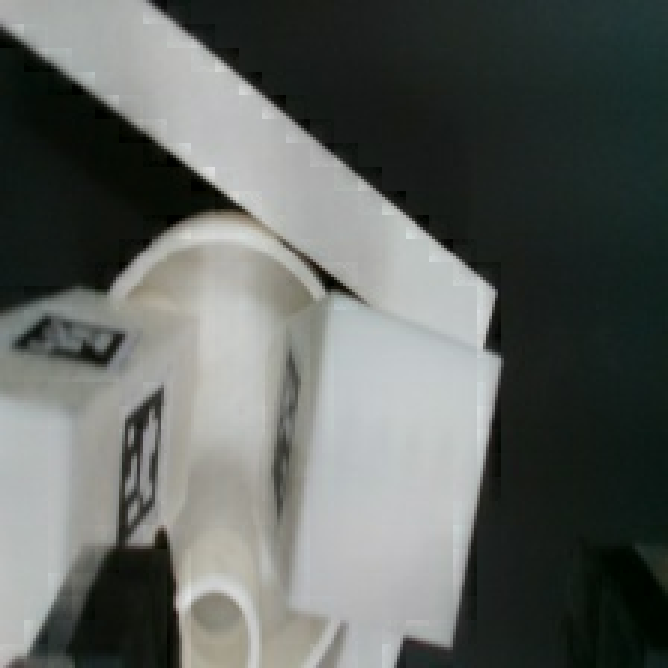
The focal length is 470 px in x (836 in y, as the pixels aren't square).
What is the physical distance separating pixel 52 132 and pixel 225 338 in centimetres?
7.0

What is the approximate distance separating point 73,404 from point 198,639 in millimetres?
109

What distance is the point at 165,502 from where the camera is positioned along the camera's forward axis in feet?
0.45

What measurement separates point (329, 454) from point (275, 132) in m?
0.08

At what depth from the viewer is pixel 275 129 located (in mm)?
145

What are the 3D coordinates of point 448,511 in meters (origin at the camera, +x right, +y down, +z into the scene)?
(0.021, 0.020, 0.092)

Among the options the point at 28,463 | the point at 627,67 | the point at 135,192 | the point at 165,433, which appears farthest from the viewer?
the point at 627,67

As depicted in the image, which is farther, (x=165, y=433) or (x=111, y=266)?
(x=111, y=266)

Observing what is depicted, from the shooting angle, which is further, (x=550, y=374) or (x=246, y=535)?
(x=550, y=374)

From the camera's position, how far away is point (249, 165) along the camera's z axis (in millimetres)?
145

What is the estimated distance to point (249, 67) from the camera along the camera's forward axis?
0.559 ft

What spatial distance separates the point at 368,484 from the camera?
88 mm

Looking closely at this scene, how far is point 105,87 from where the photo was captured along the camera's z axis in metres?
0.14

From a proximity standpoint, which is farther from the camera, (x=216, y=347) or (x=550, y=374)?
(x=550, y=374)

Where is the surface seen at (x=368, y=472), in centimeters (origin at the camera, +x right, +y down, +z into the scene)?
(0.5, 1.5, 8.8)

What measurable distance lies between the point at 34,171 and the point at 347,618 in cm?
14.2

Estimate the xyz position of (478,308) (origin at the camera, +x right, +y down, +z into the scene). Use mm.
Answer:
(49, -4, 165)

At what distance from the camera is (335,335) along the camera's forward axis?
8.4 centimetres

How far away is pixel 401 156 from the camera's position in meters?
0.18

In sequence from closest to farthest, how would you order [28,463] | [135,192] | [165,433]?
1. [28,463]
2. [165,433]
3. [135,192]

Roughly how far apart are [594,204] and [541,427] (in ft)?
0.19

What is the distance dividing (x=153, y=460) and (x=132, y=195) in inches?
2.66

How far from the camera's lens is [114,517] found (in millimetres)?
106
